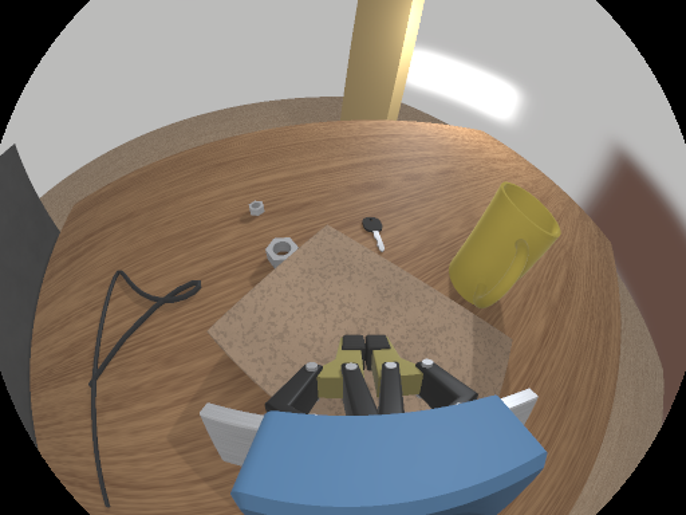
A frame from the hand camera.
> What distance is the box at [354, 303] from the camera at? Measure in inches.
5.5in.
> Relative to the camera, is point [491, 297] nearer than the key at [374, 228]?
Yes.
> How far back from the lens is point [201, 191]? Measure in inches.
10.1in.
